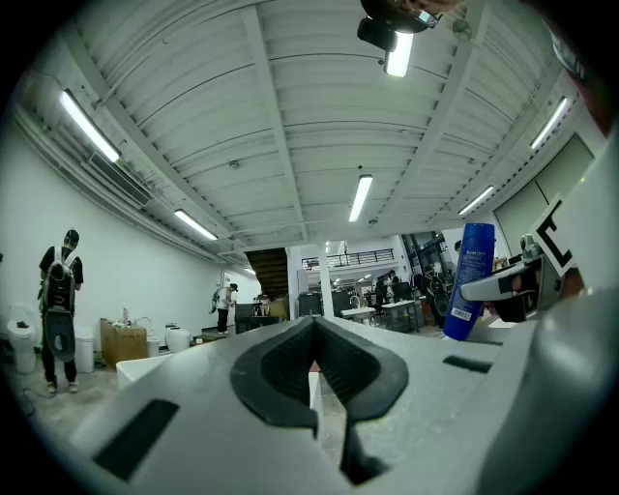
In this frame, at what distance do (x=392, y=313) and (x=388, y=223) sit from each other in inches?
96.72

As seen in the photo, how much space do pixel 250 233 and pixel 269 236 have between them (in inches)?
20.99

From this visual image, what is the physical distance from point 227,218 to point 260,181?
140.9 cm

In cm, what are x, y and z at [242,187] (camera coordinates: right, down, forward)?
(-112.1, -96.5, 220.8)

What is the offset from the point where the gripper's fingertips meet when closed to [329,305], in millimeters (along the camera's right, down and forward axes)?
(453, 1374, 3197)

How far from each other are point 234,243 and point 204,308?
2341 millimetres

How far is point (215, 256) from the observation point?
410.9cm

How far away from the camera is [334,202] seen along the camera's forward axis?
9.405 ft

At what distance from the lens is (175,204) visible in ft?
7.280

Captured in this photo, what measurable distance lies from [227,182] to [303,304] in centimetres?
320.0

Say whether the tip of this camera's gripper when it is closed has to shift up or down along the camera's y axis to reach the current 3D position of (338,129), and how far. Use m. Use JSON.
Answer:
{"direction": "up", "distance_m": 1.447}

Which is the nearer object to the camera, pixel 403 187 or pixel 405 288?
pixel 403 187

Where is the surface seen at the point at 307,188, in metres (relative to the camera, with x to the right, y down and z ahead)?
(-0.048, -0.984, 2.417)

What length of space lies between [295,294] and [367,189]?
3.347 meters

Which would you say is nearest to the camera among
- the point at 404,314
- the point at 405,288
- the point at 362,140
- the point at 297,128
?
the point at 297,128

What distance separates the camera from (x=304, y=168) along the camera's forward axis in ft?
6.638

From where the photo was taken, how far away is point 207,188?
6.799 feet

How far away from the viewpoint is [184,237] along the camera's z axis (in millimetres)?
3220

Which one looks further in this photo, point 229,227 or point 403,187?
point 229,227

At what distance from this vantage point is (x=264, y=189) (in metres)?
2.324

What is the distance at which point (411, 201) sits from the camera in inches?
114.89

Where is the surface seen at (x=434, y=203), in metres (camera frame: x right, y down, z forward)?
(3.186, -1.064, 2.991)

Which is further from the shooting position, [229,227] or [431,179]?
[229,227]

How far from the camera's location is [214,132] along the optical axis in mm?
1287

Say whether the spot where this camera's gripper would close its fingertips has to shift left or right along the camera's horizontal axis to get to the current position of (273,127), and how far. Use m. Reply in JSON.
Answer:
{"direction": "left", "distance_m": 0.382}

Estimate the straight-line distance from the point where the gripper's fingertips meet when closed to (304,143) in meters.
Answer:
2.028

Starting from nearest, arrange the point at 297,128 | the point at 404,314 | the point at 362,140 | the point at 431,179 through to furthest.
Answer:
the point at 297,128
the point at 362,140
the point at 431,179
the point at 404,314
